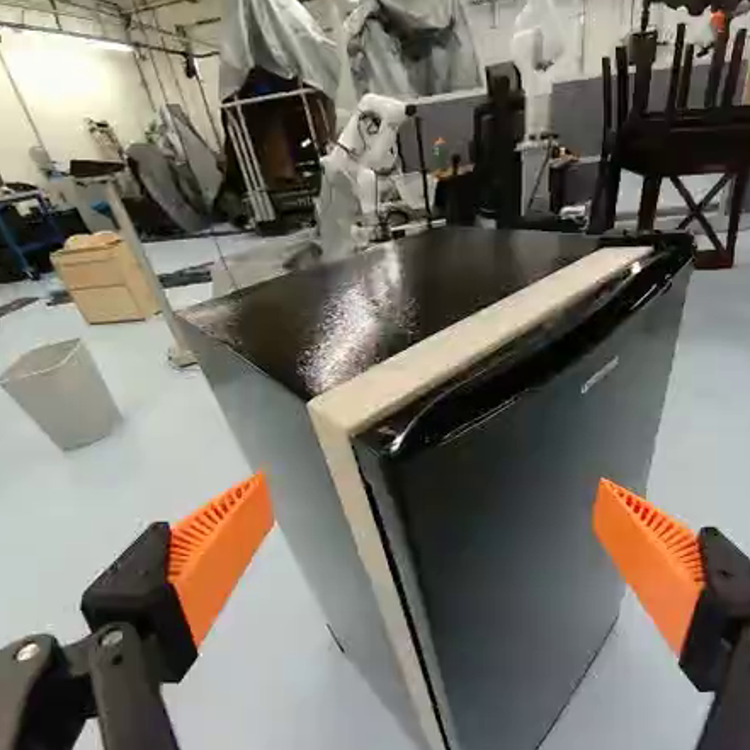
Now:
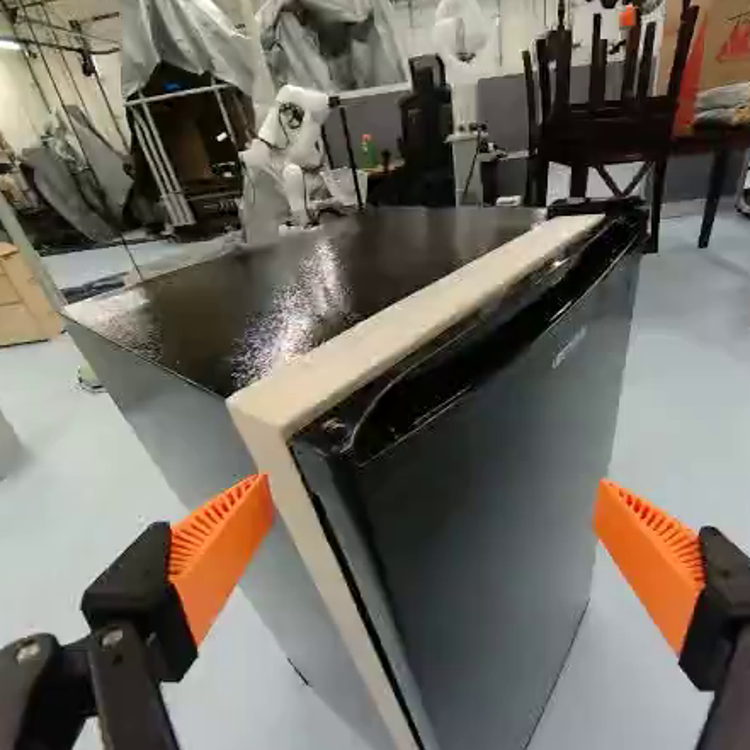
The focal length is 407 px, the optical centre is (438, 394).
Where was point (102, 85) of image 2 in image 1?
[202, 87]
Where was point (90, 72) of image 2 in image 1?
[192, 74]
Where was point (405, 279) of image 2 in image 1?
[456, 306]
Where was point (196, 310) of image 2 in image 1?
[284, 321]
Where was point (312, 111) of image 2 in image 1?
[389, 119]
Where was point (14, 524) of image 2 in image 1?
[107, 480]
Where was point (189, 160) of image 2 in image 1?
[274, 160]
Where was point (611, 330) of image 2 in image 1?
[655, 355]
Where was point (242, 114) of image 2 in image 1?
[325, 118]
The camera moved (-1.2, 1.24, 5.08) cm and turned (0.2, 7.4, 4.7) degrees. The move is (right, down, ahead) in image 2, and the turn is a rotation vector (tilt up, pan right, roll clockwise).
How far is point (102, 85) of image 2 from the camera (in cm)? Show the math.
In image 1: (202, 87)
Lens distortion: too large to triangulate
Estimated depth ≈ 600.1 cm
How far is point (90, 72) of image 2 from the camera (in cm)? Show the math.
In image 1: (192, 74)
Lens distortion: too large to triangulate
Estimated depth ≈ 587.4 cm
